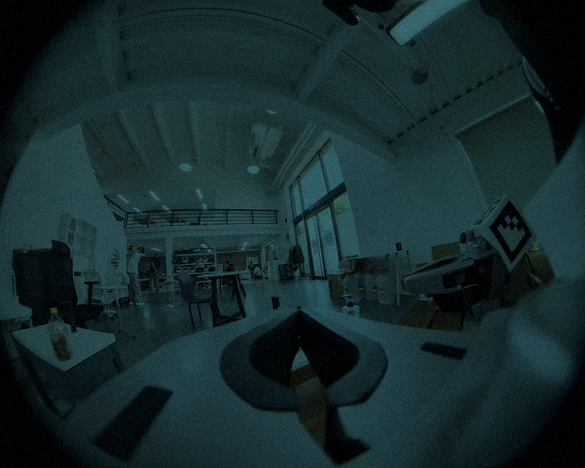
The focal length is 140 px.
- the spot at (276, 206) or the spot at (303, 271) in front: The spot at (303, 271).
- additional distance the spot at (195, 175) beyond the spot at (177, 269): 0.95 m.
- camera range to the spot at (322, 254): 4.53 m.
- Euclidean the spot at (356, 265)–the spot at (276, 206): 5.50 m.
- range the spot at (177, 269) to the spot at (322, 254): 5.90 m.
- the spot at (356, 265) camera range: 2.61 m.
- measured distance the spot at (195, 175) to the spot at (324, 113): 7.12 m.
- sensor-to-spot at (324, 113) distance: 1.27 m.
